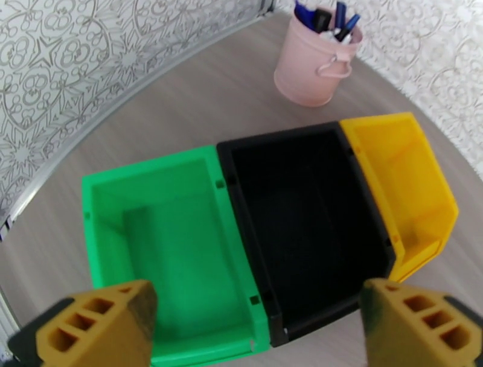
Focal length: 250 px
The green plastic bin at (150, 164) and the yellow plastic bin at (416, 199): which one is farther from the gripper's fingertips?
[a] the yellow plastic bin
[b] the green plastic bin
=> [a] the yellow plastic bin
Which side of the yellow plastic bin at (416, 199) is the black plastic bin at (278, 134) on in the image, left or right?
[a] right
[b] left
=> [b] left
Which direction in the image, down or up, should the yellow plastic bin at (416, 199) be moved toward the black plastic bin at (278, 134)?
[a] up
[b] down
=> [a] up
